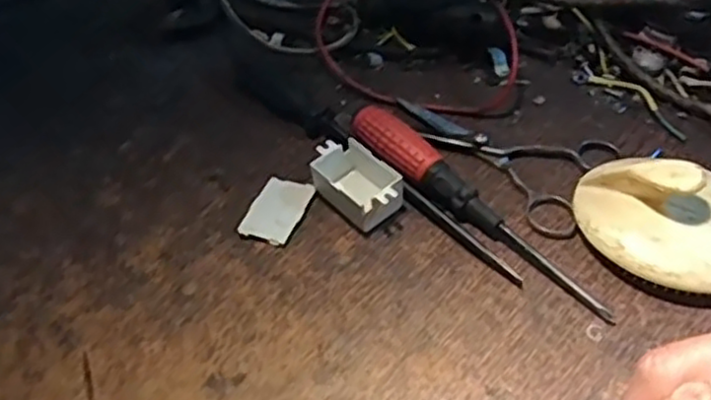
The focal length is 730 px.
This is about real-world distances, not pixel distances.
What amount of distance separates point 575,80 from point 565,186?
0.09 m

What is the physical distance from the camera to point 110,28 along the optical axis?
0.50 m

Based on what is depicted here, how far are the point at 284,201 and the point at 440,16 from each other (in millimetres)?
152

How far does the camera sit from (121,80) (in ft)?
1.50

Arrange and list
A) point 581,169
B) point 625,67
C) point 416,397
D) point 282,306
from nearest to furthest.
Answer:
point 416,397 → point 282,306 → point 581,169 → point 625,67

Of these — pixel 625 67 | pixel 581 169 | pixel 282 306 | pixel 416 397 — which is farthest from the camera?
pixel 625 67

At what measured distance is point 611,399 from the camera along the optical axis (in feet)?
0.97

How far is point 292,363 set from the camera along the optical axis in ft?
1.05

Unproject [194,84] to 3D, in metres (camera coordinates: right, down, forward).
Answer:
(-0.098, -0.071, 0.452)

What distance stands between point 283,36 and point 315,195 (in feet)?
0.47

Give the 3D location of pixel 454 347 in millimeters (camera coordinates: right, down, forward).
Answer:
(43, 64, 318)

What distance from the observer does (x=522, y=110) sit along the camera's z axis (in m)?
0.41

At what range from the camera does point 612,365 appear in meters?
0.31

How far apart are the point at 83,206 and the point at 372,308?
16.5 centimetres

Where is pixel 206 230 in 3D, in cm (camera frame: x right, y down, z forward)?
(-7.5, 1.5, 37.6)

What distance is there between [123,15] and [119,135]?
0.12 meters

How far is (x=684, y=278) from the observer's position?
12.35 inches

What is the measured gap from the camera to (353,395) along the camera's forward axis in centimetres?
30.9

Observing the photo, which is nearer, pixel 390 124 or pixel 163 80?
pixel 390 124

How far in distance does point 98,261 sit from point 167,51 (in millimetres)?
168

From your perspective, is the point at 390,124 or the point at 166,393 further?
the point at 390,124

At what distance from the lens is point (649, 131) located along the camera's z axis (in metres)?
0.40

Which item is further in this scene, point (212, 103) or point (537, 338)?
point (212, 103)
